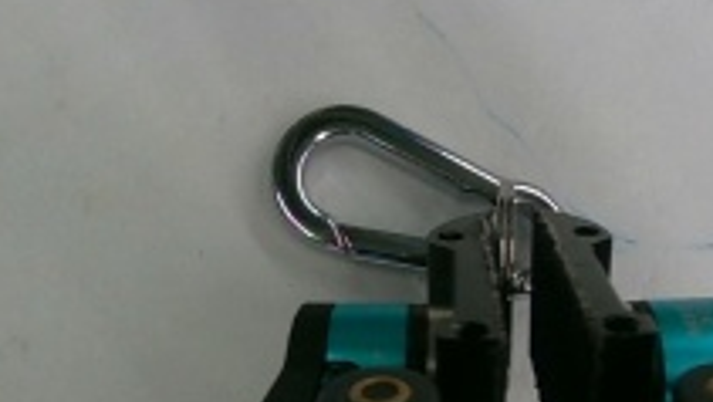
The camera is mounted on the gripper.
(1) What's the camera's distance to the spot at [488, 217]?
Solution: 0.118 metres
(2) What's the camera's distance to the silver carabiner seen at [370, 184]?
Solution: 0.125 metres
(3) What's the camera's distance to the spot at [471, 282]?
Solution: 0.085 metres
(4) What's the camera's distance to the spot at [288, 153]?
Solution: 0.123 metres
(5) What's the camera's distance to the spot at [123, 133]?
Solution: 0.123 metres
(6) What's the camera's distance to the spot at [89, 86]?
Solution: 0.124 metres
